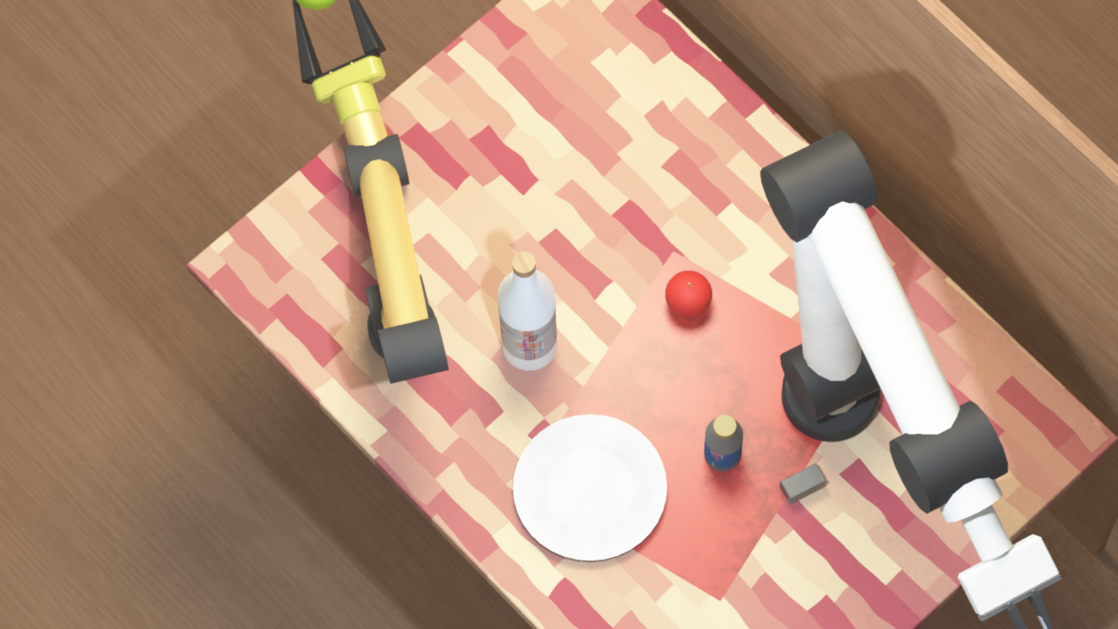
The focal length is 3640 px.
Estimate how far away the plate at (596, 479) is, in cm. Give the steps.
Physical span ≈ 20.5 cm
Edges: (537, 540), (642, 434)
Apparent span = √((642 − 537)² + (540 − 434)²) = 149 px
Depth = focal length × physical span / apparent span = 3640 × 20.5 / 149 = 500.8 cm
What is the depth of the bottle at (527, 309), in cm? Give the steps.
Physical span ≈ 7.4 cm
Edges: (499, 312), (555, 308)
Apparent span = √((555 − 499)² + (312 − 308)²) = 56 px
Depth = focal length × physical span / apparent span = 3640 × 7.4 / 56 = 481.0 cm
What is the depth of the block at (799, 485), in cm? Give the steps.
Physical span ≈ 5.8 cm
Edges: (784, 493), (822, 473)
Apparent span = √((822 − 784)² + (493 − 473)²) = 43 px
Depth = focal length × physical span / apparent span = 3640 × 5.8 / 43 = 491.0 cm
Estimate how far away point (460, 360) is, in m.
4.989
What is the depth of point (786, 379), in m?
4.900
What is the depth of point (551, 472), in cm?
492.4
